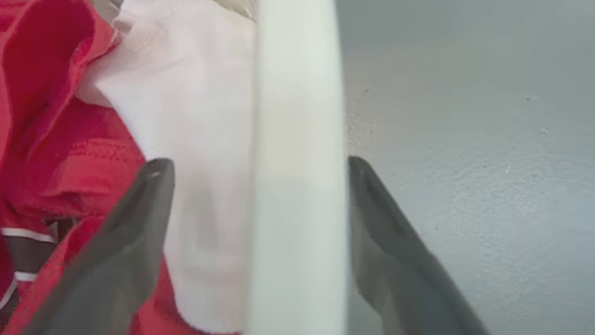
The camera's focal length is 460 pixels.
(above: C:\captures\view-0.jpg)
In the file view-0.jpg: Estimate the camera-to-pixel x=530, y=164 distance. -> about 21cm
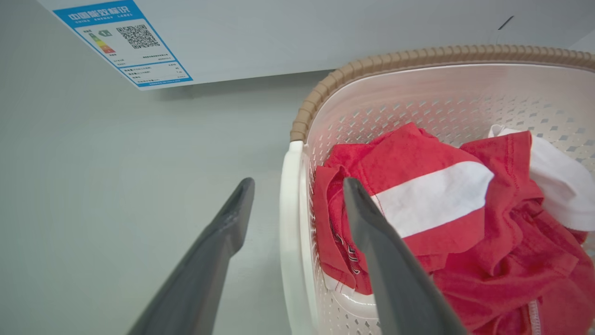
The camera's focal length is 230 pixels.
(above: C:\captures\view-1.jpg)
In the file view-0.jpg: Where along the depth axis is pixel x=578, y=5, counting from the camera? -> about 22cm
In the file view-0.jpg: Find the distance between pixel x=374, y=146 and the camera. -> about 22cm
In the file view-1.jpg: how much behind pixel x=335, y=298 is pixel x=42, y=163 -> about 7cm
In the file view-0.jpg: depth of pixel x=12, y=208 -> about 15cm
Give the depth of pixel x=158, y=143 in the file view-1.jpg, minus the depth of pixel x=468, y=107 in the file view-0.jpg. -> 6cm
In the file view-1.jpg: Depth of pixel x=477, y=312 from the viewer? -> about 17cm
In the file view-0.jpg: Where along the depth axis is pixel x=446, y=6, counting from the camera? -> about 23cm
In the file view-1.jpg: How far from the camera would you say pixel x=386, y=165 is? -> about 19cm
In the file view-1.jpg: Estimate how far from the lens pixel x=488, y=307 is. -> about 17cm
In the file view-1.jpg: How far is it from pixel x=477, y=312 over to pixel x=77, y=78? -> about 51cm
